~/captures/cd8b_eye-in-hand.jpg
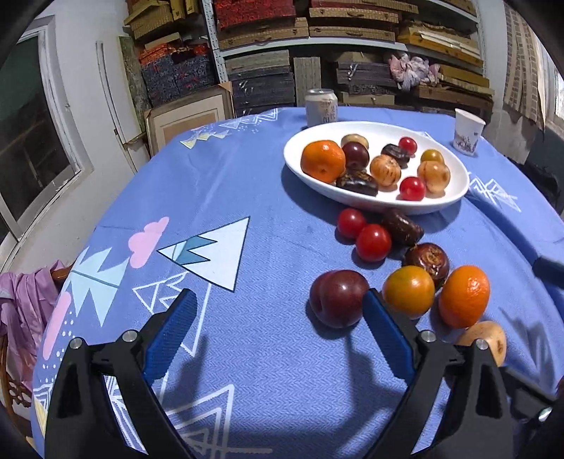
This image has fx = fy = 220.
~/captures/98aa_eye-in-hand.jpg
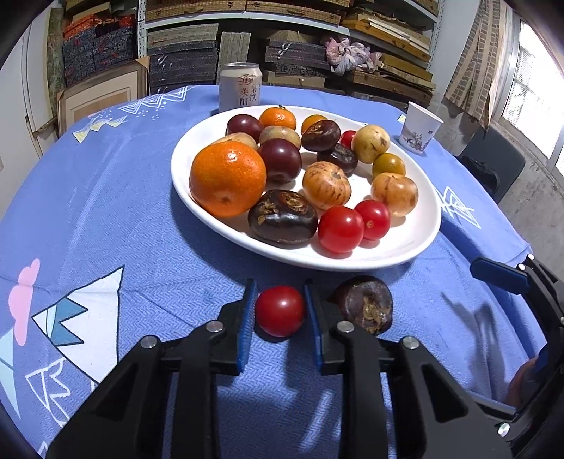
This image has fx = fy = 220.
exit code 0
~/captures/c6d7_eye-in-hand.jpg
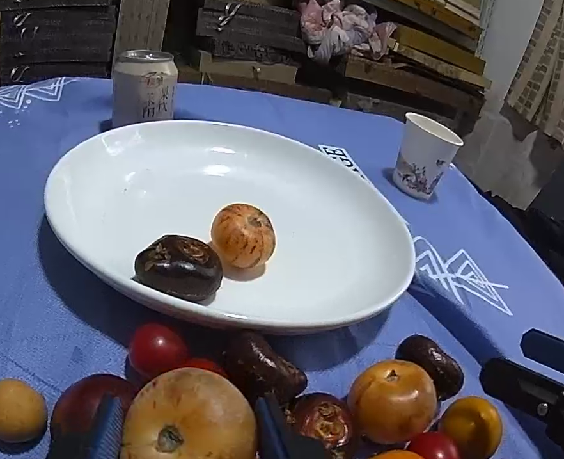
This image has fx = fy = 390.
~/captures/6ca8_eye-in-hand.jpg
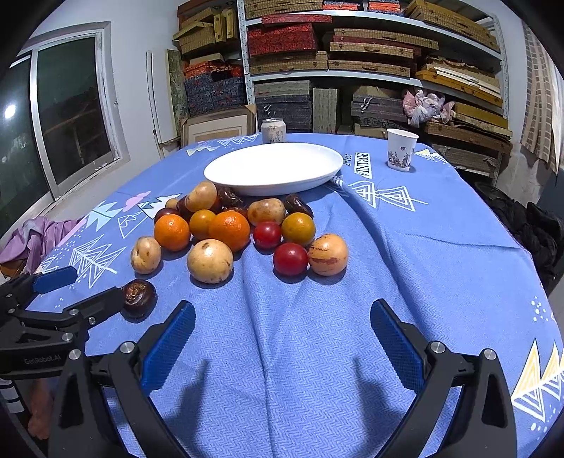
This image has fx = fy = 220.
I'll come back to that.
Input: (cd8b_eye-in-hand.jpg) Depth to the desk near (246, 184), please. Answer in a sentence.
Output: It's 28.9 centimeters away.
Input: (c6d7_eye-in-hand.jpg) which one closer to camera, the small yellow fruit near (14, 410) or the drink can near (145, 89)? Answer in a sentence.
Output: It looks like the small yellow fruit is nearer.
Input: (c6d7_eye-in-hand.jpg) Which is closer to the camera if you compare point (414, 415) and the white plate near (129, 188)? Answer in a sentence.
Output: I'd say point (414, 415).
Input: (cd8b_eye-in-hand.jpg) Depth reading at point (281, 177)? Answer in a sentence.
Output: Its depth is about 28.8 centimeters.
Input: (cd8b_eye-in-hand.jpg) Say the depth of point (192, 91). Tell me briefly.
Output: Estimated at 115.9 centimeters.
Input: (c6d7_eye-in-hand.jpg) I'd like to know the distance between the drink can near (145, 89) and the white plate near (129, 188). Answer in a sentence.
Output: It's about 12.8 centimeters.
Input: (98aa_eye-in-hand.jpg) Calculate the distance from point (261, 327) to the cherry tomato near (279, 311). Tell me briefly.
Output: Looks like 2.3 centimeters.
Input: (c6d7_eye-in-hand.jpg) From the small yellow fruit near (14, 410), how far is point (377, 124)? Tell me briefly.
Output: approx 66.6 centimeters
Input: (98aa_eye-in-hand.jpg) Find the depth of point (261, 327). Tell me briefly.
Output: Estimated at 11.6 centimeters.
